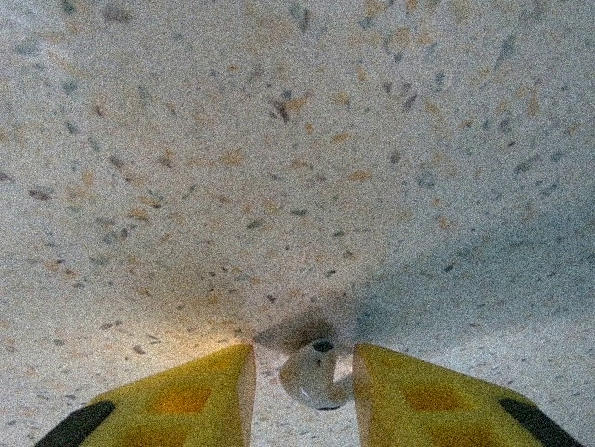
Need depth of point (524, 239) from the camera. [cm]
8.0 cm

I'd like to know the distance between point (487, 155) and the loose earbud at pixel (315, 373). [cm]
6.1 cm

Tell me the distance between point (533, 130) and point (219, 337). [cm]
7.8 cm

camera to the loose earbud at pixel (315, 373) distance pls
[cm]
8.8 cm

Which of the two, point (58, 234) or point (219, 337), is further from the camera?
Point (219, 337)

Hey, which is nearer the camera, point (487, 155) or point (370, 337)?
Point (487, 155)

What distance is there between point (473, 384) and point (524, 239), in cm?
3.4 cm

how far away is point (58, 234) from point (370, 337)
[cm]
7.7 cm

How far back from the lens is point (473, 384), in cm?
6.8 cm

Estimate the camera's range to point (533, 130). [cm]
6.1 cm

